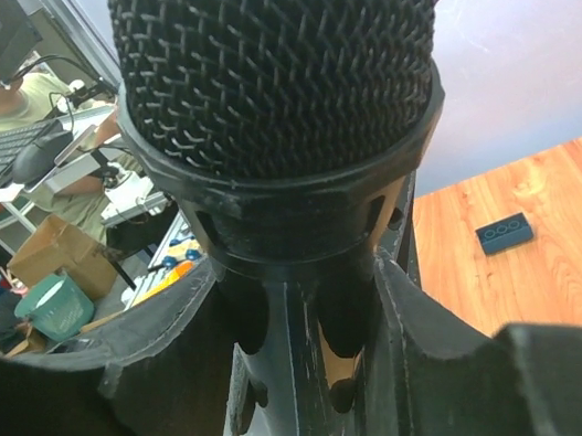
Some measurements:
Between the spot at (120, 170) and the small dark-blue brick at (504, 233), the nearer to the camera turns out to be the small dark-blue brick at (504, 233).
From where the picture was taken, the spot at (129, 238) is about 155.2 cm away.
The spot at (73, 144) lies at roughly 66.8 cm from the camera.
